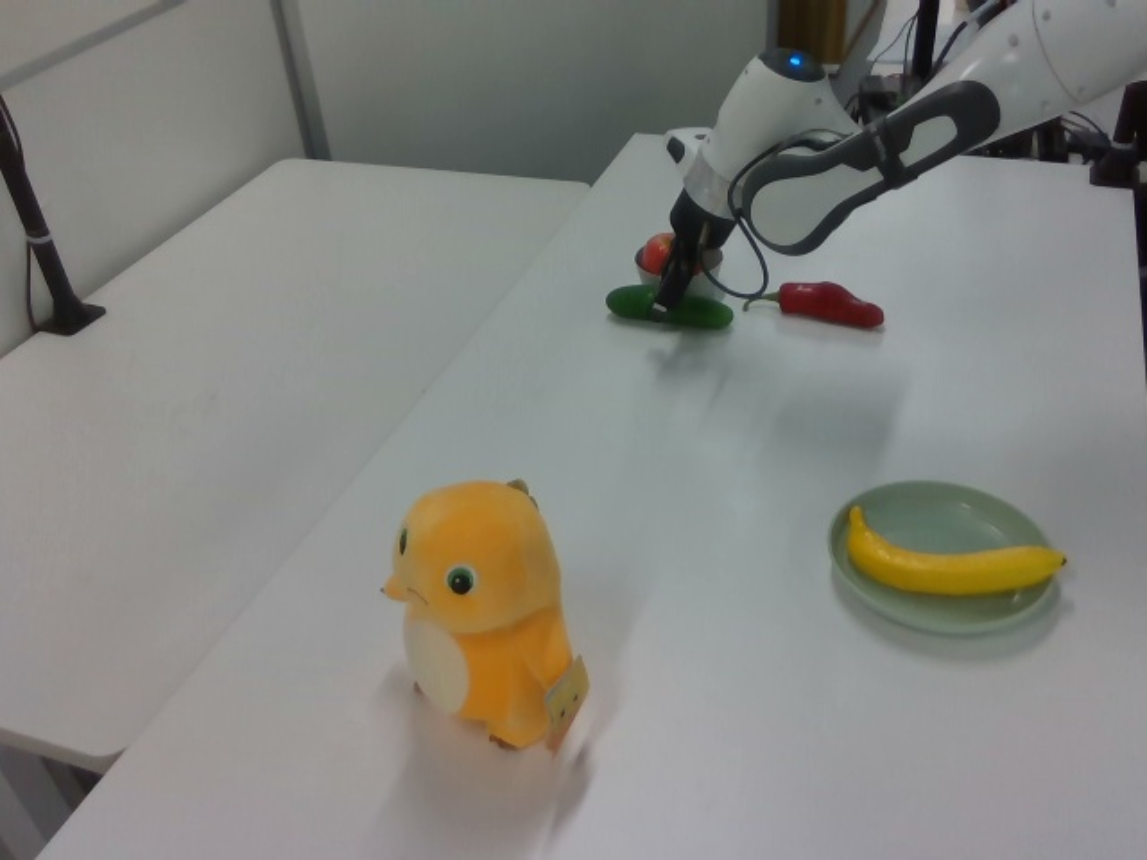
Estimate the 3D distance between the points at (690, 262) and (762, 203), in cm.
20.4
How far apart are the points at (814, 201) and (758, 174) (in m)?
0.066
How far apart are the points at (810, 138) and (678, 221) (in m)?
0.197
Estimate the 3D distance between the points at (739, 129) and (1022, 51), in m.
0.290
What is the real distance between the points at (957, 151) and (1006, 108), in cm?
5.2
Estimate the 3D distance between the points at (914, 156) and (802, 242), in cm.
13.6
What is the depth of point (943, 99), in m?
0.969
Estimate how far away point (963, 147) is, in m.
0.981
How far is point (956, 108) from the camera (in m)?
0.965
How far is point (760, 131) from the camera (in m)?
1.129
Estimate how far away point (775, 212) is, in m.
1.071
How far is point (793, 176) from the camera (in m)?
1.056
